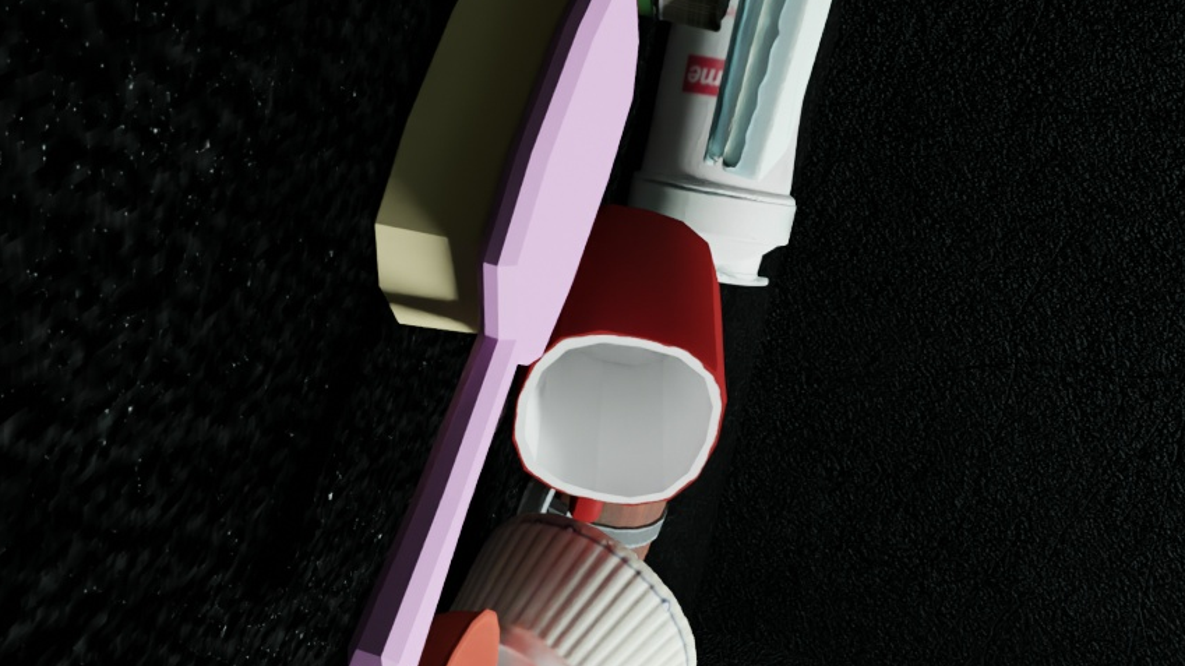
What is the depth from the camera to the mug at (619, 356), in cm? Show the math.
Edges: (619, 206), (619, 505)
Physical size parallel to the image plane ≈ 12.6 cm
Size in pixels = 505 - 206 = 299 px
Focal length ≈ 1280 px
Depth = focal length · physical size / size in pixels = 1280 · 12.6 / 299 = 53.9 cm
